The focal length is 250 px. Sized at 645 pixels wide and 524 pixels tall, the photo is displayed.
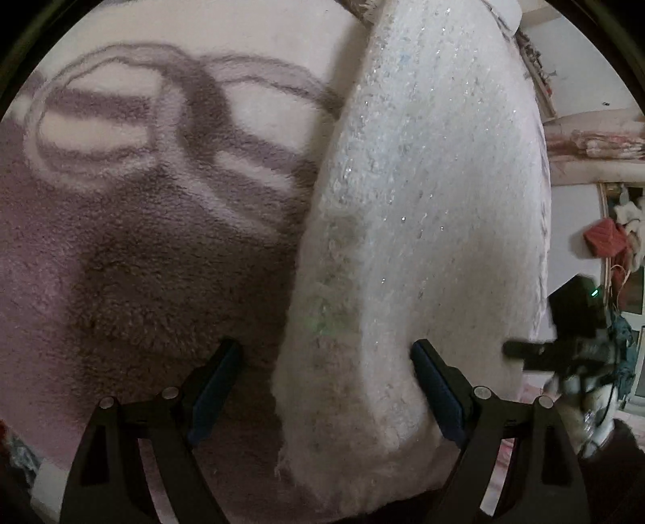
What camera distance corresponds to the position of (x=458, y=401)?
66 millimetres

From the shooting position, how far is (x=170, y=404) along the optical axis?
0.059 metres

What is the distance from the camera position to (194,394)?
6.5 cm

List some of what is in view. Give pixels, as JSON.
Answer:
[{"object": "white garment", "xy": [423, 209]}]
